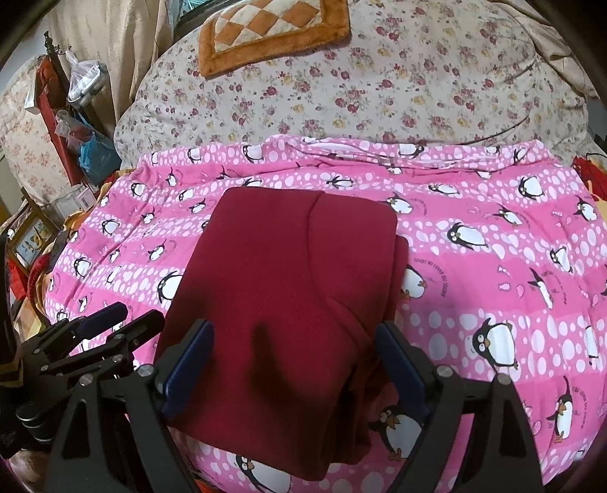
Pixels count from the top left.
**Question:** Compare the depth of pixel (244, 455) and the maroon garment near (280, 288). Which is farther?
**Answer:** the maroon garment near (280, 288)

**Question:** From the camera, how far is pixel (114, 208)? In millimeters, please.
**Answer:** about 499 millimeters

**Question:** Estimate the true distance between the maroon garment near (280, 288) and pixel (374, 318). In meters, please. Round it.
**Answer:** about 0.07 meters

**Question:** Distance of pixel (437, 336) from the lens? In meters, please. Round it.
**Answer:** about 0.16 meters

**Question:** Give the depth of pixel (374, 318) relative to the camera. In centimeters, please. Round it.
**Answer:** about 13 centimeters

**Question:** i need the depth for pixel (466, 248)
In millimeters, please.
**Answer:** about 209 millimeters

